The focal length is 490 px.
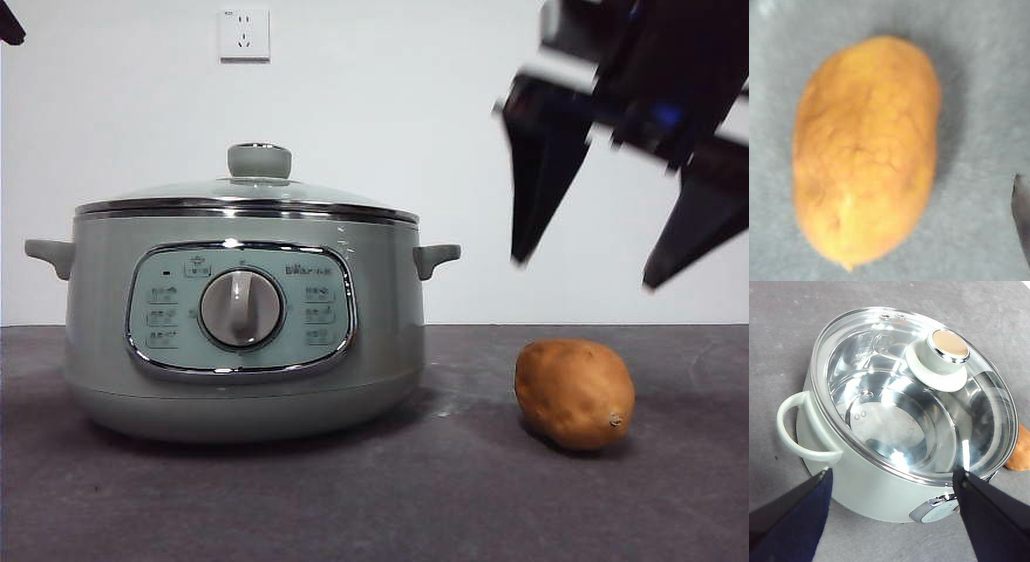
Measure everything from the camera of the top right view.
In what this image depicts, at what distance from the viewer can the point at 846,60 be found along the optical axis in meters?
0.190

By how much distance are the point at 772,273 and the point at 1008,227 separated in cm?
11.3

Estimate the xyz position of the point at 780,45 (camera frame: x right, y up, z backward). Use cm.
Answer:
(-5.5, 4.8, -24.2)

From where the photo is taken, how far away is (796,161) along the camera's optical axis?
0.192m

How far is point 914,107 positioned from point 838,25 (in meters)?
0.078

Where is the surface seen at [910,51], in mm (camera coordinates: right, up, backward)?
(9, 36, -197)

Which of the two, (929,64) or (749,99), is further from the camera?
(749,99)

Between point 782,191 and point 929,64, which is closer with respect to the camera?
point 929,64

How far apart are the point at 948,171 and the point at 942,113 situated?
0.089ft

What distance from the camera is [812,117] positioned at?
0.615ft

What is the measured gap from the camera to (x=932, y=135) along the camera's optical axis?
0.192 metres

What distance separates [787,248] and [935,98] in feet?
0.346

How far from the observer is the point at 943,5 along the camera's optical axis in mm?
237

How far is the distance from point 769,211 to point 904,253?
0.068 metres

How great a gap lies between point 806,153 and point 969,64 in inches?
3.75

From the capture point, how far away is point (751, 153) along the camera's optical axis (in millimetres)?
242

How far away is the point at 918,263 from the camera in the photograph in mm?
237

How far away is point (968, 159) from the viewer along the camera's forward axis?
236mm

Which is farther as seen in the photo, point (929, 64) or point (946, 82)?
point (946, 82)

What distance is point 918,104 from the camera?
0.186 meters

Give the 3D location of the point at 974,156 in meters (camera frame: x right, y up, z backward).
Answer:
(0.040, -0.007, -0.236)
